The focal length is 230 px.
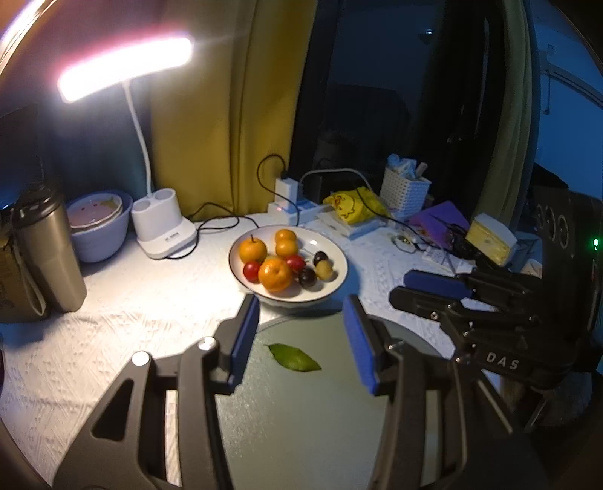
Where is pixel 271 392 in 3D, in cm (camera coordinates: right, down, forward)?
(-2.8, 14.8, 19.5)

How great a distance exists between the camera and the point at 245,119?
35.7cm

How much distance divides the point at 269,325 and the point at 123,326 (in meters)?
0.191

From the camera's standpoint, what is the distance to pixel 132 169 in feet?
0.951

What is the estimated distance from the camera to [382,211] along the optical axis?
0.494 meters

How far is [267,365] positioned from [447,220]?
53.7 cm

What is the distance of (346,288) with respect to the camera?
0.341 m

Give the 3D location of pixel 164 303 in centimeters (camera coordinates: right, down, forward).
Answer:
(-17.9, 7.9, 26.0)

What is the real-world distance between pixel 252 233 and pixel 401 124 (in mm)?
680

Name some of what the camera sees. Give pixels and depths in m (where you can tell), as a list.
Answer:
- round dark glass plate (301, 407)
- green leaf (294, 357): 0.231 m
- white plate (335, 274): 0.345 m

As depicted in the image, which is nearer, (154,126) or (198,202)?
(154,126)

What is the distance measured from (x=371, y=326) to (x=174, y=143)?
1.292 ft

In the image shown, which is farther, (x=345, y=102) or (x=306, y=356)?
(x=345, y=102)

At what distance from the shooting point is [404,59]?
521 mm

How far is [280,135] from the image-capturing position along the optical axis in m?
0.395

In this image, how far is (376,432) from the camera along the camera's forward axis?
161 mm

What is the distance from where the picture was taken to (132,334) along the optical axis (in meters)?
0.207

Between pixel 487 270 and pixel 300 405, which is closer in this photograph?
pixel 487 270
